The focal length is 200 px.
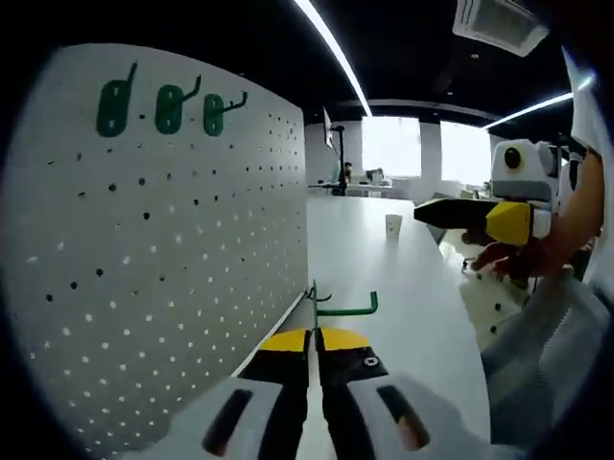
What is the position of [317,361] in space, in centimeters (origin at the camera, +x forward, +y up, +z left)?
(25.2, -18.5, -1.0)

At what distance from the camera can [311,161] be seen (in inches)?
197.00

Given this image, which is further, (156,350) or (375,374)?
(156,350)

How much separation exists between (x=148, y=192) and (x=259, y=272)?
7.15 inches

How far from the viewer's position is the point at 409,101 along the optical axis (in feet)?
11.93

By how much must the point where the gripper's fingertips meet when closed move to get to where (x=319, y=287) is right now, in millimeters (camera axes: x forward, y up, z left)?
(326, -70, -25)

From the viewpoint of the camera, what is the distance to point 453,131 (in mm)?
4020

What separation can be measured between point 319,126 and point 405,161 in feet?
7.95

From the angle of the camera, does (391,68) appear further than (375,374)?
Yes

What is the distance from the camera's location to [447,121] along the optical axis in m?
3.96

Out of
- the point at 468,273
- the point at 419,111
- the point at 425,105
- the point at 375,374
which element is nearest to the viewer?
the point at 375,374

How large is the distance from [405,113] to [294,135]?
5531mm

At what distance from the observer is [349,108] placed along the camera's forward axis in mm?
4484

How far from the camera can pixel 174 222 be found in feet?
0.46

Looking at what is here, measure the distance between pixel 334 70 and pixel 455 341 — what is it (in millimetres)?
3925

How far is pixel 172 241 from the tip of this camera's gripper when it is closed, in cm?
12.0

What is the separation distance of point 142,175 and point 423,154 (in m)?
5.75

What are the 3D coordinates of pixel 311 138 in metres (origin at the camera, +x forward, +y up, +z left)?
(4.879, 2.486, -0.032)

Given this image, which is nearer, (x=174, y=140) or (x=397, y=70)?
(x=174, y=140)

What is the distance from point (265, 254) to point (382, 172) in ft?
12.92

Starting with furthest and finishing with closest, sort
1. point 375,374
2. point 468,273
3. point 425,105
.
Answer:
point 425,105 → point 468,273 → point 375,374

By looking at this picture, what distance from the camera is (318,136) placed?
15.896 feet

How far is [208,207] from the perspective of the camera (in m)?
0.17

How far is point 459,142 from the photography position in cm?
403.3

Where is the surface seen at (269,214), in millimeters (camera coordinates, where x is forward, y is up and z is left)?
(274, 27, 56)

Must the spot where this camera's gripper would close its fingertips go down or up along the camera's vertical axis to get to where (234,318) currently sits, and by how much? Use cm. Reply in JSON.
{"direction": "down", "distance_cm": 5.3}

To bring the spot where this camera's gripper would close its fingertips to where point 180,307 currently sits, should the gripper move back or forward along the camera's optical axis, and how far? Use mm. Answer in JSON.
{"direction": "forward", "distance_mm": 24}
